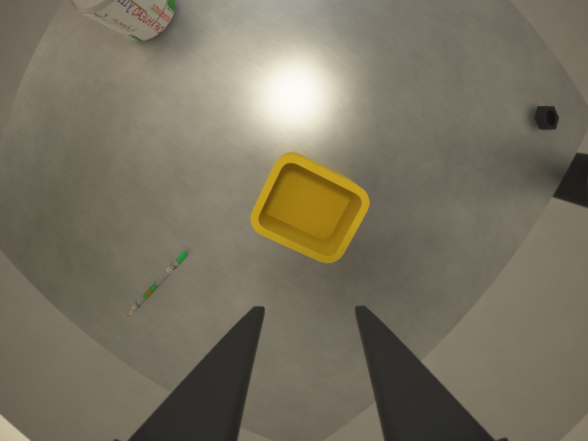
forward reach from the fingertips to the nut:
214 mm
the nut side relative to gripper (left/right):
Right
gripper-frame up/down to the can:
Up 206 mm
